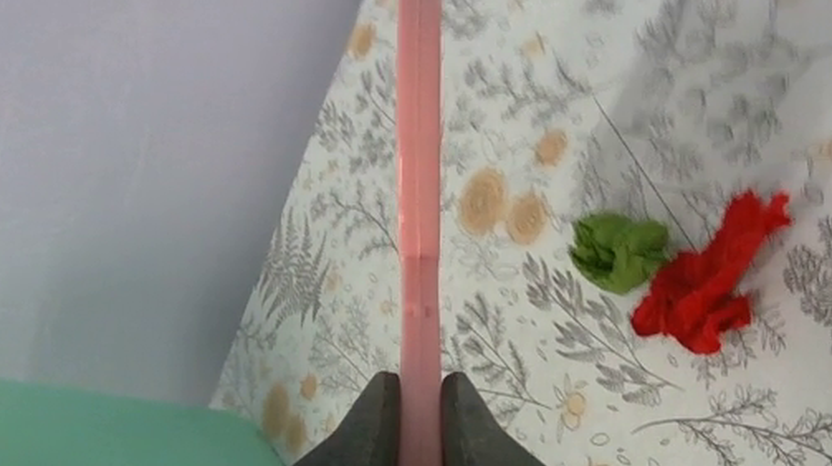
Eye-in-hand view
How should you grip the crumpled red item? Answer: Pinch a raised fold and lift.
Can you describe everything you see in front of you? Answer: I'm looking down at a pale surface with a floral and leaf pattern, where a crumpled green piece and a crumpled red piece of soft-looking material lie side by side. A long pink strip runs down the middle of my view to the dark gripper at the bottom edge. On the left there is a plain greyish area, with part of a smooth green object in the lower corner.
Ignore everything else; how wide is the green scrap seen at (619, 250)? Answer: 1.6 inches
What's the z-distance of the object seen at (420, 225) from the camera? Answer: 5.9 inches
